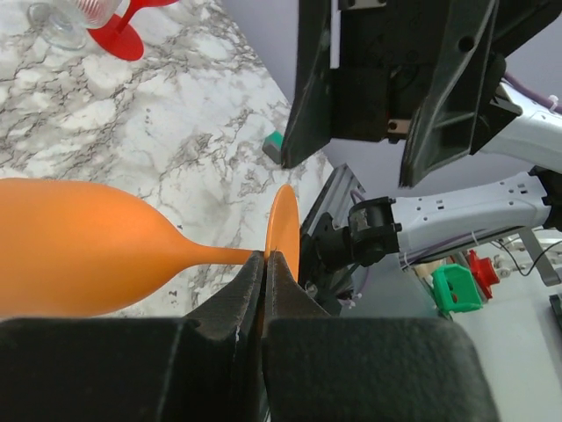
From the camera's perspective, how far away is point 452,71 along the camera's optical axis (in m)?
0.174

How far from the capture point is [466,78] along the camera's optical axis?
196 millimetres

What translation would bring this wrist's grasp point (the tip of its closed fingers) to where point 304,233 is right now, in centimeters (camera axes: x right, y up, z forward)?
(4.2, -1.2, 44.7)

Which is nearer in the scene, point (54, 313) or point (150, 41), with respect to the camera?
point (54, 313)

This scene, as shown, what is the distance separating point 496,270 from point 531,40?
1030mm

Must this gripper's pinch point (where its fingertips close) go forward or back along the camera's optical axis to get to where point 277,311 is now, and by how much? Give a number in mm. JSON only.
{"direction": "back", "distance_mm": 66}

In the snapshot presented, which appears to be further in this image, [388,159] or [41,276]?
[388,159]

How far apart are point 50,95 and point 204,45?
31.2 centimetres

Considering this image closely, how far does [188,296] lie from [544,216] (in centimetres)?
45.4

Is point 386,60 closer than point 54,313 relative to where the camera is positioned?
No

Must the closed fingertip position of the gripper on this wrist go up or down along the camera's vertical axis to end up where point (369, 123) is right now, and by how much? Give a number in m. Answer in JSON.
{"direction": "up", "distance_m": 0.084}

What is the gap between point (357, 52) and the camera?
23.0cm

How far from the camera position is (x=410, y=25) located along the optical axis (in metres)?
0.208

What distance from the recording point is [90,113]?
0.367 m

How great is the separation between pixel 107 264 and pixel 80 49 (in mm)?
369

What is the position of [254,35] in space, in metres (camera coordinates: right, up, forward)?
(-0.063, 0.383, 0.730)

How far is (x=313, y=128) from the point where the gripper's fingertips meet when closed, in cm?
10.7

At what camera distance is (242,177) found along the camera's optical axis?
1.726 ft

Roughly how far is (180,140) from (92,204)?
13.14 inches

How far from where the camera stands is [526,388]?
2.101 meters

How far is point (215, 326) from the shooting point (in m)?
0.071

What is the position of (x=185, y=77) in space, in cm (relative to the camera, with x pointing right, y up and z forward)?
(-14.7, 20.6, 51.3)

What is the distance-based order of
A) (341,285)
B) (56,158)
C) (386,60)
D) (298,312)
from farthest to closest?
(341,285) > (56,158) > (386,60) > (298,312)

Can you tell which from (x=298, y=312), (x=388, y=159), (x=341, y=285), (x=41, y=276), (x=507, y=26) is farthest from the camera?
(x=388, y=159)

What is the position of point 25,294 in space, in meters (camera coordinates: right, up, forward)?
(-0.093, -0.029, 0.123)

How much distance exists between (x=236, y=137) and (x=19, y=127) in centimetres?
29.8

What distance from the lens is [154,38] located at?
1.626 ft
